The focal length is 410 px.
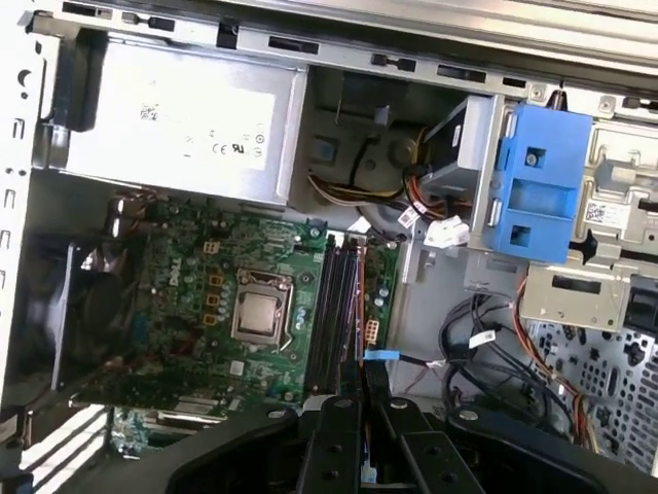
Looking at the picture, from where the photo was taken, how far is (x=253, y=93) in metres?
0.23

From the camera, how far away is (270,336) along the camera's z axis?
37.6 centimetres

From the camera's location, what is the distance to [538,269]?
231mm

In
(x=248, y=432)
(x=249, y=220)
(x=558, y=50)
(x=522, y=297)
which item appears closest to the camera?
(x=248, y=432)

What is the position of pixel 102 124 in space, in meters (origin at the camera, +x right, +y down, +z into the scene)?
(-0.129, -0.072, 0.229)

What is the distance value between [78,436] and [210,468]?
1.090 ft

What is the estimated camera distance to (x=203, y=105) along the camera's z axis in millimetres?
228

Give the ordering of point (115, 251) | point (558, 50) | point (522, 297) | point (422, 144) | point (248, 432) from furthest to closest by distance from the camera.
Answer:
point (422, 144) → point (115, 251) → point (522, 297) → point (558, 50) → point (248, 432)

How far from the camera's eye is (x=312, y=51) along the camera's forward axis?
218mm

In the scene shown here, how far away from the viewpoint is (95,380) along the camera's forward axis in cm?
34.3

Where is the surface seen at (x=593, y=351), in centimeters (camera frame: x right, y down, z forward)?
(20.3, 7.7, 30.9)

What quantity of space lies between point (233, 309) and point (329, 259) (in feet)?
0.33

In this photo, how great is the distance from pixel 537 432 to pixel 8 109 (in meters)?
0.28

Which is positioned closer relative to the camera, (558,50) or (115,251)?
(558,50)

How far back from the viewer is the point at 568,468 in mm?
82

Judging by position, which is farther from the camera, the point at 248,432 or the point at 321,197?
the point at 321,197

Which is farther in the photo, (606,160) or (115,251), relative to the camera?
(115,251)

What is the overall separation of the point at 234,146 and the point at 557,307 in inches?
8.11

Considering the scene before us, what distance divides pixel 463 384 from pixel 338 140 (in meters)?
0.26

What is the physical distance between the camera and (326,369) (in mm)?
376

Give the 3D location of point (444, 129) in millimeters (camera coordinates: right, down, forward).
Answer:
(77, -82, 272)

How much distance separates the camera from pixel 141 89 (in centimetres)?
22.8

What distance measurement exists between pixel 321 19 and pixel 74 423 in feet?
1.15
